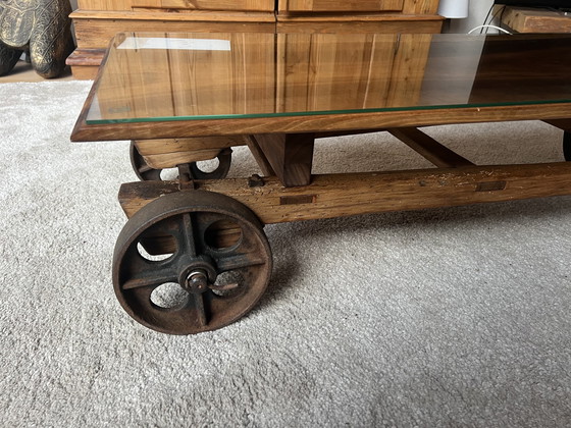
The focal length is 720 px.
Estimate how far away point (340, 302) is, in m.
1.01
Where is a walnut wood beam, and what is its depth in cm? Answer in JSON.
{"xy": [429, 148], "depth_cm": 112.8}
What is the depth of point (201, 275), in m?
0.91
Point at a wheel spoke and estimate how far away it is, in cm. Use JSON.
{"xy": [151, 277], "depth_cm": 91.7}
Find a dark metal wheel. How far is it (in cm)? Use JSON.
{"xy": [191, 262], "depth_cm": 91.2}
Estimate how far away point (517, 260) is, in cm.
112.3
